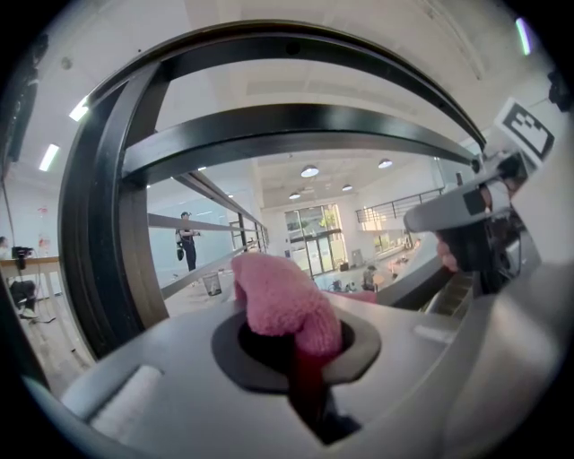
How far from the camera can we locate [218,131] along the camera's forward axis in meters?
0.080

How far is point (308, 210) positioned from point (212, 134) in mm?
7002

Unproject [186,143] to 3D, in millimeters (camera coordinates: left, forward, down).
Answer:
(73, 76, -58)

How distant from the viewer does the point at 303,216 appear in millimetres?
6978

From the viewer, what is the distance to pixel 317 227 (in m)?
6.948

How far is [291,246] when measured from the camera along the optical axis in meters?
7.059

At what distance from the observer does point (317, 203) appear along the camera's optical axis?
688.7cm

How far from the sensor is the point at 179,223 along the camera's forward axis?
35.5cm

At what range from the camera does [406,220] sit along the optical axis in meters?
0.109

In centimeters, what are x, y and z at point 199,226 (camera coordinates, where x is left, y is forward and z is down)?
(35.5, 48.5, 1.1)

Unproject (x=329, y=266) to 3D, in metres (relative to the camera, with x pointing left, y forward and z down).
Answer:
(-2.252, 6.974, 2.348)

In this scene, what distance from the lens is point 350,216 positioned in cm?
674.3

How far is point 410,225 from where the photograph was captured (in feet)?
0.336
